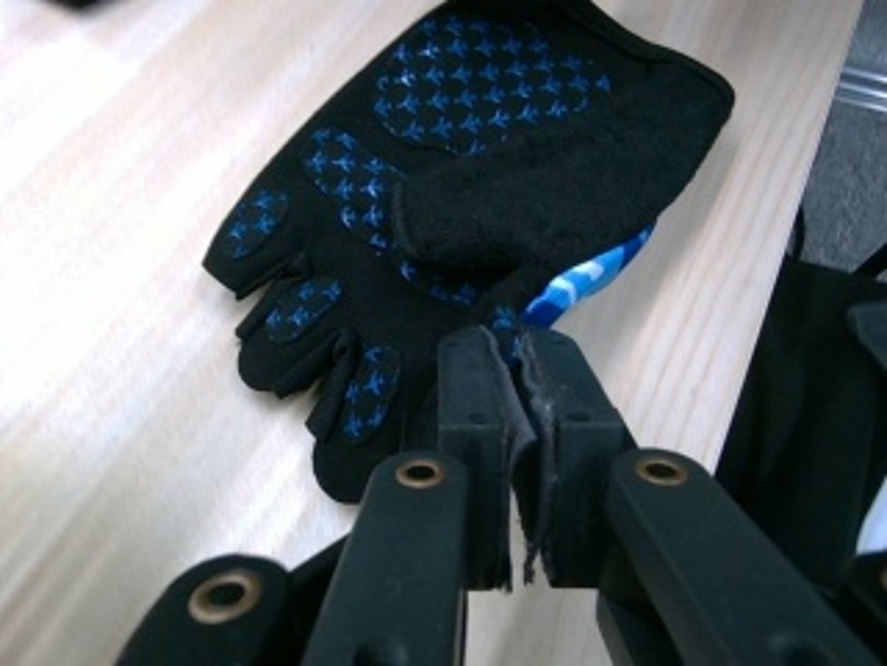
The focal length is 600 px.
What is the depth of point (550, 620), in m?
0.11
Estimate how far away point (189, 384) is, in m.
0.13
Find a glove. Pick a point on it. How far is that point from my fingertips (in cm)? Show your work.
Where the fingertips would meet: at (506, 373), depth ≈ 11.4 cm
Glove: at (497, 156), depth ≈ 11.9 cm
Ahead = object depth - fingertip depth = 11.9 - 11.4 = 0.5 cm
Right of the fingertips ≈ -0.1 cm
Down from the fingertips ≈ -4.2 cm
Distance = √(ahead² + right² + down²) = √(0.5² + (-0.1)² + (-4.2)²) = 4.2 cm
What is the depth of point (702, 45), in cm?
17.8
